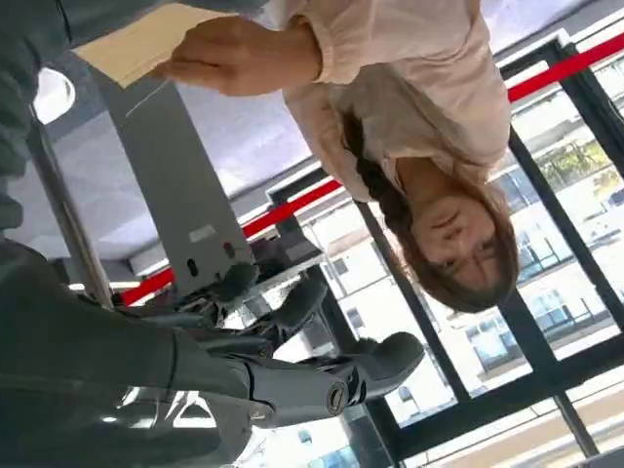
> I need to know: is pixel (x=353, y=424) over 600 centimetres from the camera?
No.
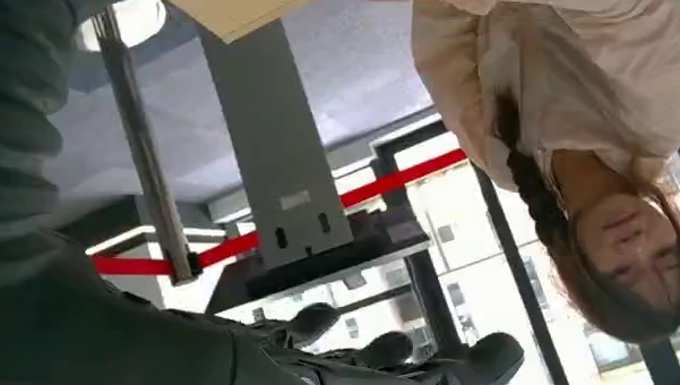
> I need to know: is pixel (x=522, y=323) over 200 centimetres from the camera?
Yes.
